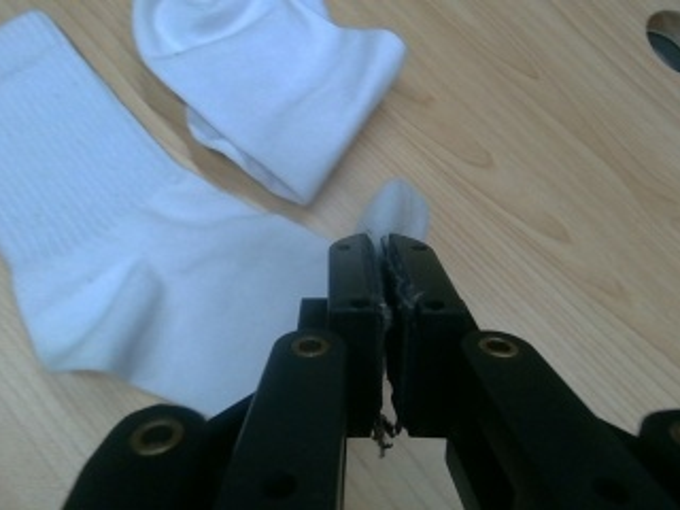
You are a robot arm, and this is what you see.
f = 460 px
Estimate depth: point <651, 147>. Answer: About 24.7 cm.
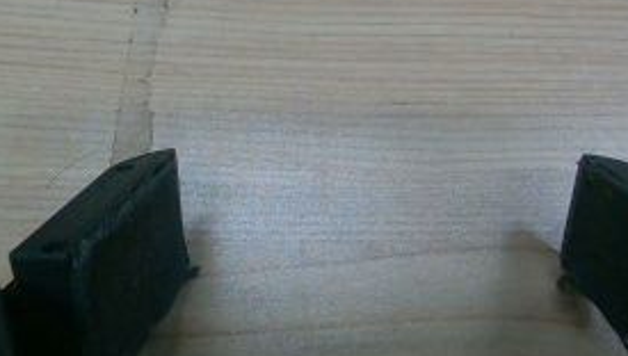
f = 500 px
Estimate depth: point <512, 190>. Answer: About 10.8 cm.
